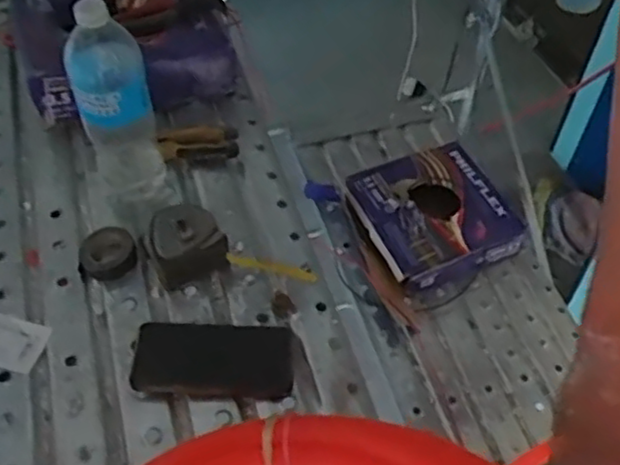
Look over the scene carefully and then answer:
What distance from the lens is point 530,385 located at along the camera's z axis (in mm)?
1196

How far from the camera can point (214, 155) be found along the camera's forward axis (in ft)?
2.928

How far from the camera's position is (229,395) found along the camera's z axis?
69.7cm

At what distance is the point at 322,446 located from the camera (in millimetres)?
493

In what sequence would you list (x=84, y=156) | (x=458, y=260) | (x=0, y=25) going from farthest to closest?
(x=458, y=260) → (x=0, y=25) → (x=84, y=156)

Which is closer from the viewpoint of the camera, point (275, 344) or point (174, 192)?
point (275, 344)

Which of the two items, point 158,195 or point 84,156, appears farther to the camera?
point 84,156

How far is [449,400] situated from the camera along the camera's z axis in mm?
1168

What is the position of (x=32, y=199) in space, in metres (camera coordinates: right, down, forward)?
(-0.332, -0.039, 0.838)

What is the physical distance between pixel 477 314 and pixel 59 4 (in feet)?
2.794

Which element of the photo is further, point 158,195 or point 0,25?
point 0,25

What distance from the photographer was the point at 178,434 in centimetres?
67.5

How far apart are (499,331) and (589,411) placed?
0.803 meters

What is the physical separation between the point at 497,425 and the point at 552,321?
0.226 metres

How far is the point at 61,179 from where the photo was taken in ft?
2.825

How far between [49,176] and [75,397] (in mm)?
295

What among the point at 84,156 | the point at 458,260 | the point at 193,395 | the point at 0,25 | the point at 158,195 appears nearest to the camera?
the point at 193,395

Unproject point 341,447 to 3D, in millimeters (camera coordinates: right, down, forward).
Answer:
(22, 152, 494)

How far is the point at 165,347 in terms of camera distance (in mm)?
709

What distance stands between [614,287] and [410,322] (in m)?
0.816

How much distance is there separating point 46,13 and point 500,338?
89.8 centimetres

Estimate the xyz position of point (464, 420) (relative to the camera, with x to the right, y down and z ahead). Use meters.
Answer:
(0.257, 0.313, 1.164)

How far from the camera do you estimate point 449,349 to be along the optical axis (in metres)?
1.219
